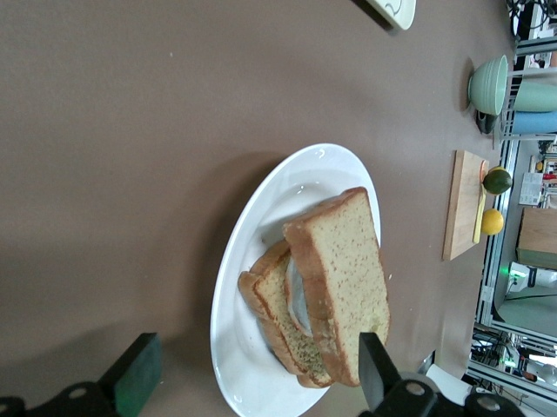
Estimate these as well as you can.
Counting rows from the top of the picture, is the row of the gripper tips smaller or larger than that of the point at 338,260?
larger
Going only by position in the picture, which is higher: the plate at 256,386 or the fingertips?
the fingertips
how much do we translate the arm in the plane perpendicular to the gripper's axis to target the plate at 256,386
0.3in left; 2.6in down
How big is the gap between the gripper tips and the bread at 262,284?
2.4in
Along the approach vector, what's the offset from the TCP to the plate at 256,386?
2.6in
